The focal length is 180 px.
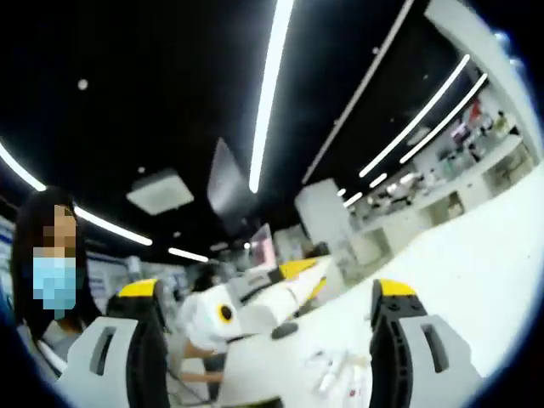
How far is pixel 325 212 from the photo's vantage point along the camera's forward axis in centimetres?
467.4

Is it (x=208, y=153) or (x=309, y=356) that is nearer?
(x=309, y=356)

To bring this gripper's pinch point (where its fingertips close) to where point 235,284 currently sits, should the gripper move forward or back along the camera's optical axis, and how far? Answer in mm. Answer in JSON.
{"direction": "forward", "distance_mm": 112}

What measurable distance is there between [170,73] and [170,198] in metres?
2.191

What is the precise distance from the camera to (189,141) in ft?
7.522

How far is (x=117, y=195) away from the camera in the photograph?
2.448 m

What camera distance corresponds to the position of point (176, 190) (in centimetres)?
281.7

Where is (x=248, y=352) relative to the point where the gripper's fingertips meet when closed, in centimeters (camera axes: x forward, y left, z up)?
(29.2, 7.5, -40.3)

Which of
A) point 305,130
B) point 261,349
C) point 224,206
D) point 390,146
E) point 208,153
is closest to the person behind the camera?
point 261,349

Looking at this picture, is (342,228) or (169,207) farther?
(342,228)

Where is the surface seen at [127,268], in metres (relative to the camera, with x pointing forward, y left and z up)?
(4.080, 4.418, -1.980)

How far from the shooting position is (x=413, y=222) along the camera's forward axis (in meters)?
2.049

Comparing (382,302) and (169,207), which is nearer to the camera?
(382,302)

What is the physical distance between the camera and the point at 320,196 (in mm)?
4916

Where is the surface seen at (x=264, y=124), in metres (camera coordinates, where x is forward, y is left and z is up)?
(2.197, 0.055, 1.046)

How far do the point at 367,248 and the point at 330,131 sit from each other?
2.499 m

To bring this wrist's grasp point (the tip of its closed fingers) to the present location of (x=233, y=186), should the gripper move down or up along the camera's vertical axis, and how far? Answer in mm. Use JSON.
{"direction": "up", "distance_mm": 147}

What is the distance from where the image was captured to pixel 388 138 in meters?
3.791

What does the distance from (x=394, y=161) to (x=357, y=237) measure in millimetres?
2977

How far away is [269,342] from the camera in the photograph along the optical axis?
451 millimetres

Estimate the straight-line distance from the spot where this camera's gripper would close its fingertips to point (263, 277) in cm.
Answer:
11.8

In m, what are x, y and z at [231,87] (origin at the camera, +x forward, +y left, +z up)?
(1.775, 0.441, 1.388)

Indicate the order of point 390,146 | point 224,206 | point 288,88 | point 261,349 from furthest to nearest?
point 390,146 > point 288,88 > point 224,206 > point 261,349

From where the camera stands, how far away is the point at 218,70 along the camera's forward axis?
151.4 cm

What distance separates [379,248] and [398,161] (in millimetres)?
3046

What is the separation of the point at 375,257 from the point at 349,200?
2.715 m

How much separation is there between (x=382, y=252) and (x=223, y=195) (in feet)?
10.771
